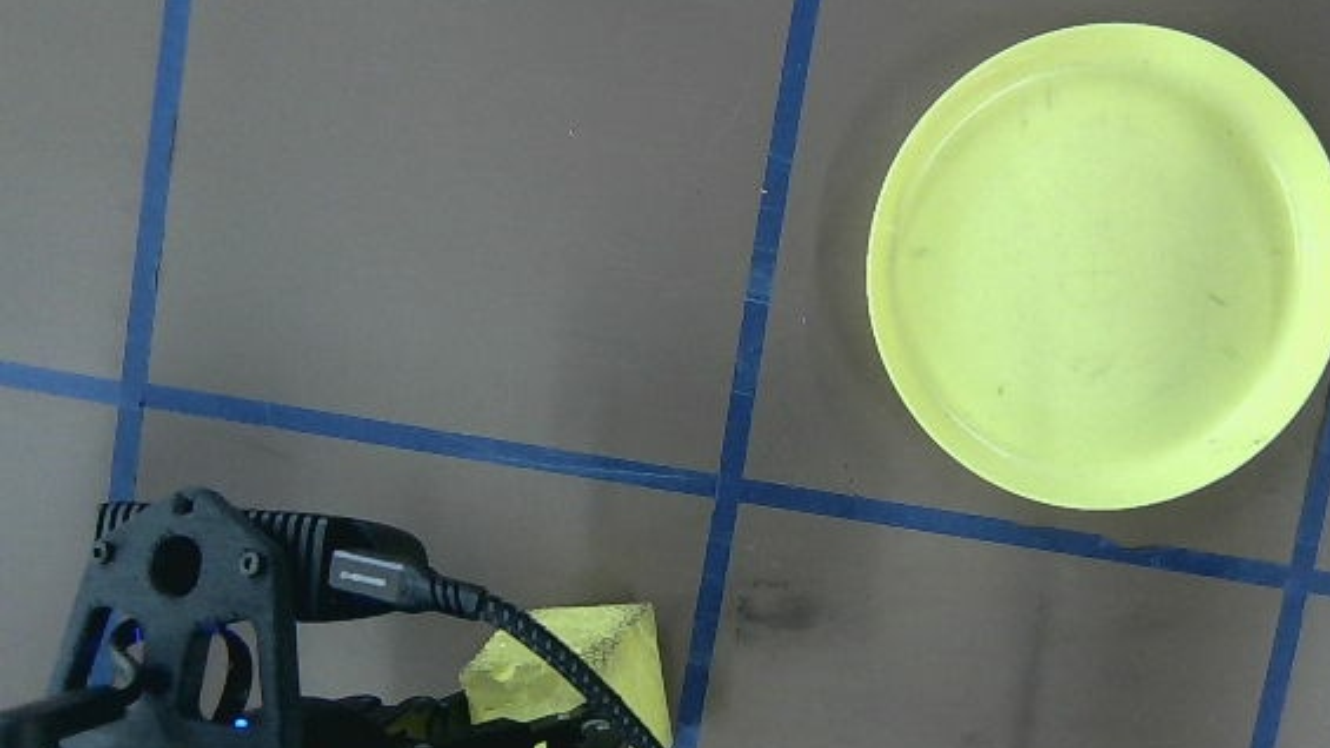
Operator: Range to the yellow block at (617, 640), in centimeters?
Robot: 40.0 centimeters
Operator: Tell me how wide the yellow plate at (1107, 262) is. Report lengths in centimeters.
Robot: 18.5 centimeters
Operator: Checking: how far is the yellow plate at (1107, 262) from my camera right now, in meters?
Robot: 0.426 meters
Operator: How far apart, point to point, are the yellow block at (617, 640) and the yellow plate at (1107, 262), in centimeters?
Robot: 23.7 centimeters
